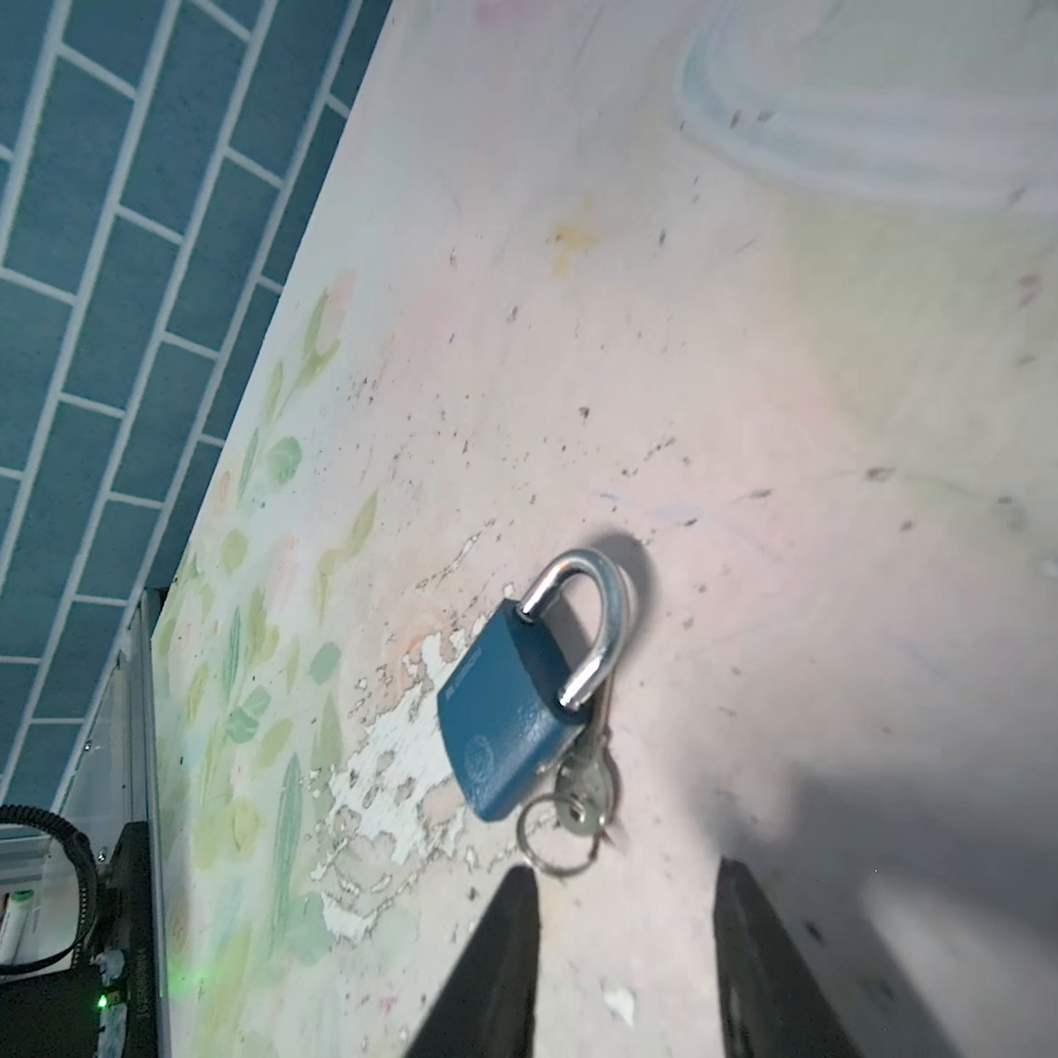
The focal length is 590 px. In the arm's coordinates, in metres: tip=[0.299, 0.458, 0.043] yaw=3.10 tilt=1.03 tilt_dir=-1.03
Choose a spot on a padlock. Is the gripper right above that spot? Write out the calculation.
Padlock: pixel (510, 699)
Spot straight below the gripper: (702, 875)
Gap right in the image ≈ -0.040 m
Gap up in the image ≈ 0.032 m
Image right, in the arm's axes = (cos(yaw), sin(yaw)) = (cos(3.10), sin(3.10)) = (-0.999, 0.042)
Image up, in the arm's axes = (-sin(yaw), cos(yaw)) = (-0.042, -0.999)
Move = gap right × image right + gap up × image up = -0.040 × (-0.999, 0.042) + 0.032 × (-0.042, -0.999) = (0.039, -0.034) m
Goal = tip + move = (0.299, 0.458) + (0.039, -0.034) = (0.338, 0.424) m
Distance to move = √(0.039² + (-0.034)²) = 0.052 m
Lined up (within 0.02 m)? 0.052 ≥ 0.02, so no
